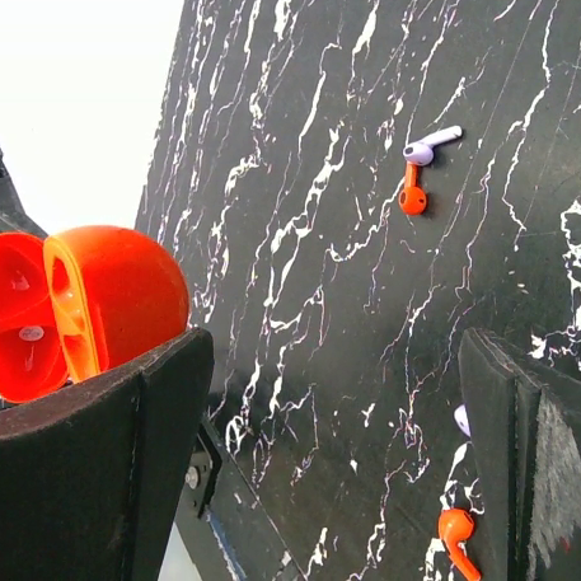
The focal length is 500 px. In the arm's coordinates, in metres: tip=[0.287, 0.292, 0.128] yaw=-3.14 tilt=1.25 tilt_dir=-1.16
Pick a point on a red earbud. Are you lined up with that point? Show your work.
Red earbud: at (457, 526)
Where the gripper would land if it went straight down: (534, 346)
Offset right in the picture ≈ -0.041 m
Offset up in the picture ≈ -0.082 m
Picture right, in the arm's axes = (cos(yaw), sin(yaw)) = (cos(-3.14), sin(-3.14)) = (-1.000, -0.002)
Picture up, in the arm's axes = (-sin(yaw), cos(yaw)) = (0.002, -1.000)
Move = offset right * picture right + offset up * picture up = -0.041 * (-1.000, -0.002) + (-0.082) * (0.002, -1.000) = (0.041, 0.082) m
Goal = tip + move = (0.287, 0.292) + (0.041, 0.082) = (0.328, 0.374) m
Length of the move = sqrt(0.041^2 + 0.082^2) = 0.092 m
Lined up (within 0.02 m)? 0.092 >= 0.02, so no
